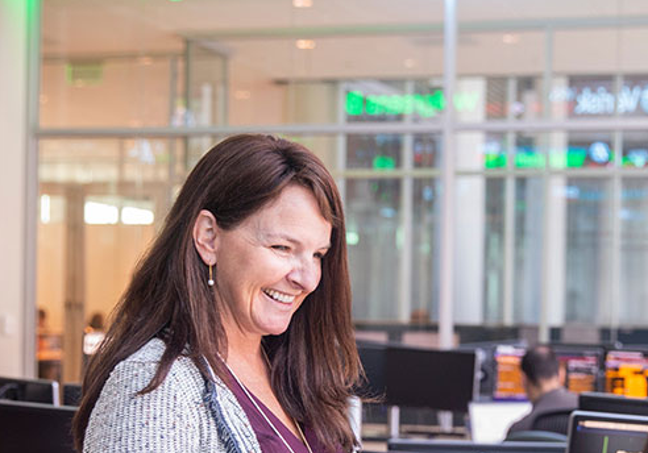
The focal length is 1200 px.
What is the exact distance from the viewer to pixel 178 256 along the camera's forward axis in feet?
5.51

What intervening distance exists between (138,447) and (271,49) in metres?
7.51

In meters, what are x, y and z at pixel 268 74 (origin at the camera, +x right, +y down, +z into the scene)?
(-0.39, -1.08, 8.79)

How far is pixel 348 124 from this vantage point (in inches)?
336

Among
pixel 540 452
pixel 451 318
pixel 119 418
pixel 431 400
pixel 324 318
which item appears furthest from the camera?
pixel 451 318

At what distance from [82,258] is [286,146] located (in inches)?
297

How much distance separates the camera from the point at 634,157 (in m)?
8.22

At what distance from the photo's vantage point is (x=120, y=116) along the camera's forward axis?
9051 millimetres

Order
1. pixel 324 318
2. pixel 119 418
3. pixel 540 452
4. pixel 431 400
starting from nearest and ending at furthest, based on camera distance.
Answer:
pixel 119 418, pixel 324 318, pixel 540 452, pixel 431 400

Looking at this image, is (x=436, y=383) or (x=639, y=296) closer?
(x=436, y=383)

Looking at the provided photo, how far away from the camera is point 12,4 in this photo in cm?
908

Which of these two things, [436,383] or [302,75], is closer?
[436,383]

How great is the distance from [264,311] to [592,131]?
685 centimetres

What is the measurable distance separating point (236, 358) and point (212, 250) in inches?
6.2

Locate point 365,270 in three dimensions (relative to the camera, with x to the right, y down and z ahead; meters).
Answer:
(0.29, 0.31, 8.52)

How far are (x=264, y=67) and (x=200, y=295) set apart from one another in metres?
7.25

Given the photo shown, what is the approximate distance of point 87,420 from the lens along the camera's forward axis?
1.62 metres

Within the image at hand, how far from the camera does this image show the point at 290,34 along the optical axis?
8.76 meters

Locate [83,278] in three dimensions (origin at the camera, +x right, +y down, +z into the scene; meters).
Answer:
(-1.77, 0.39, 9.10)

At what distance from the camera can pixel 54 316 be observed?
914 centimetres

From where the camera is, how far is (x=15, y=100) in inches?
357

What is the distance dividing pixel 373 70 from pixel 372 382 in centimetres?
323
